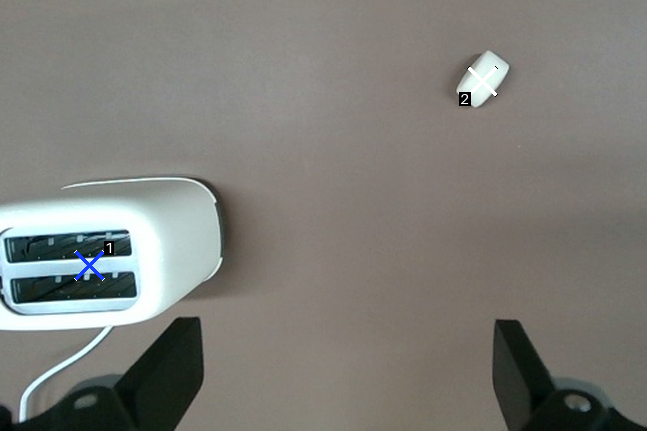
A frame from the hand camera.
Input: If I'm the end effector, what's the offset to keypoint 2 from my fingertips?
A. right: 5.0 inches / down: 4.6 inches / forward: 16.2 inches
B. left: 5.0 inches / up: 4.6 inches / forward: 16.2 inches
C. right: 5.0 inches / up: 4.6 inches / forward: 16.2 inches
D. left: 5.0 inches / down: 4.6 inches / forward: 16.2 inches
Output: C
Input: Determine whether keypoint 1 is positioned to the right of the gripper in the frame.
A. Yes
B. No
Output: B
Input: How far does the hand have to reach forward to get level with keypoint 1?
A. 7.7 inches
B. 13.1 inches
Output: B
